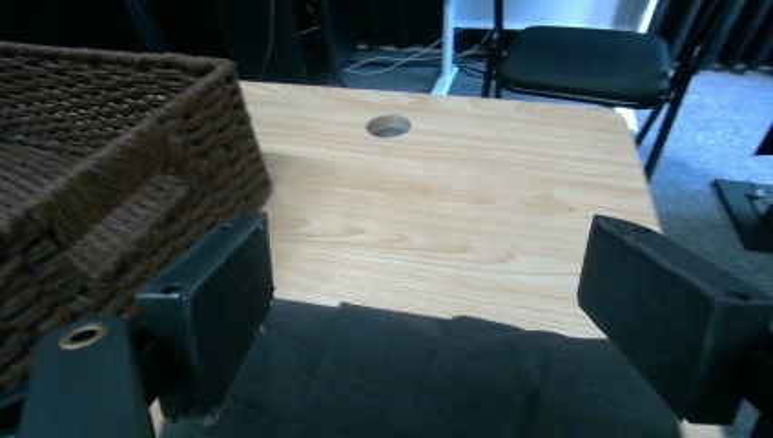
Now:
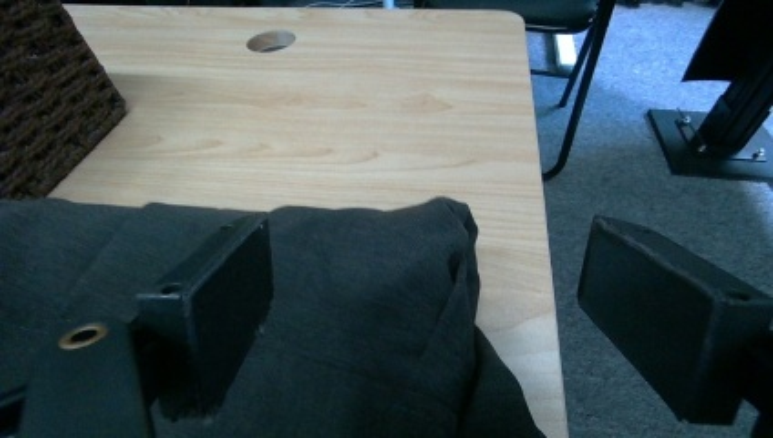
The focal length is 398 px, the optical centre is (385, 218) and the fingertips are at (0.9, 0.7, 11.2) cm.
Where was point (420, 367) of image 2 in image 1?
out of view
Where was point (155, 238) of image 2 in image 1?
[361, 345]
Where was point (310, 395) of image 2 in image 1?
out of view
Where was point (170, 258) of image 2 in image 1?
[376, 367]
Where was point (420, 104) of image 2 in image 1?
[543, 205]
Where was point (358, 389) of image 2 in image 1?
out of view
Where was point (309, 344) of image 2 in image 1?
out of view
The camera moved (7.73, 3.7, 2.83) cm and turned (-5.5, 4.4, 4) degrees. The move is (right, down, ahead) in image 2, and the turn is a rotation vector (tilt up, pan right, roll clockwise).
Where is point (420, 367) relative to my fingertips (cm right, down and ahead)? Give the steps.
Same point in image 1: out of view, so can't triangulate
Depth by eye: about 11.9 cm
Right of the camera = (x - centre x) * depth / focal length = (420 - 385) * 11.9 / 398 = 1.0 cm
Down from the camera = (y - centre y) * depth / focal length = (367 - 218) * 11.9 / 398 = 4.5 cm
Offset = (right, down, depth) - fingertips = (1.0, 4.5, 11.9) - (0.9, 0.7, 11.2) = (0.1, 3.8, 0.7) cm
Between the fingers? no
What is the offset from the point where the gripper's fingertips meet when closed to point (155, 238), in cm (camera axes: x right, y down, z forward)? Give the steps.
Same point in image 1: (361, 345)
Lens distortion: small
Corrected for the turn = (361, 345) rotated by (5.5, -4.4, -4) degrees = (339, 307)
Shift in x = 339 - 155 = 184 px
Pixels from centre = 339 - 385 = -46 px
Depth = (focal length * move right - pixels from centre * move ahead) / shift = (398 * 7.73 - (-46) * 2.83) / 184 = (3076.54 - (-130.18)) / 184 = 3206.72 / 184 = 17.4 cm
Right of the camera = (x - centre x) * depth / focal length = (155 - 385) * 17.4 / 398 = -10.1 cm
Down from the camera = (y - centre y) * depth / focal length = (238 - 218) * 17.4 / 398 = 0.9 cm
Offset = (right, down, depth) - fingertips = (-10.1, 0.9, 17.4) - (0.9, 0.7, 11.2) = (-11.0, 0.2, 6.2) cm
Between the fingers? no
